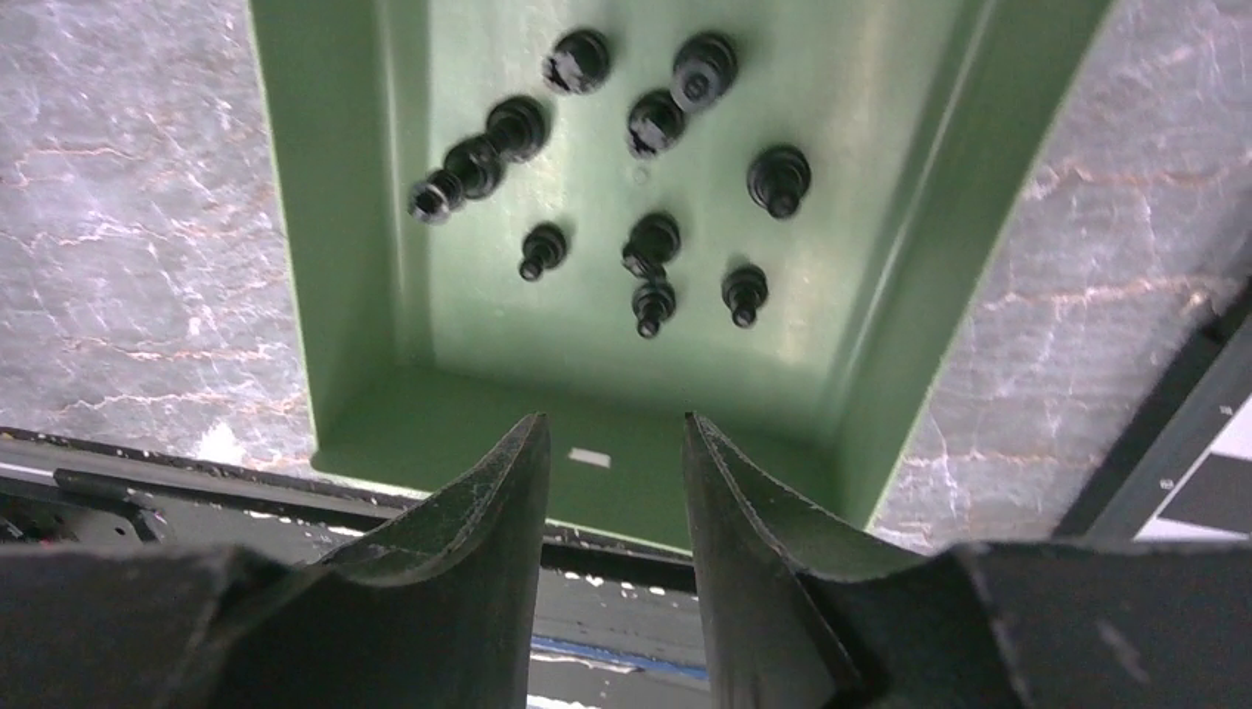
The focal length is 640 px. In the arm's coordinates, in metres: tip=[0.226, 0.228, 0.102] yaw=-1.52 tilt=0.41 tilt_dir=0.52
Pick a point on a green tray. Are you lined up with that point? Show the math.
Green tray: pixel (344, 222)
Spot straight below the gripper: (663, 286)
Gap right in the image ≈ -0.100 m
Gap up in the image ≈ 0.027 m
Image right, in the arm's axes = (cos(yaw), sin(yaw)) = (cos(-1.52), sin(-1.52)) = (0.051, -0.999)
Image up, in the arm's axes = (-sin(yaw), cos(yaw)) = (0.999, 0.051)
Move = gap right × image right + gap up × image up = -0.100 × (0.051, -0.999) + 0.027 × (0.999, 0.051) = (0.022, 0.101) m
New position = tip + move = (0.226, 0.228) + (0.022, 0.101) = (0.248, 0.329) m
Length of the move = √(0.022² + 0.101²) = 0.103 m
Lined up (within 0.02 m)? 0.103 ≥ 0.02, so no
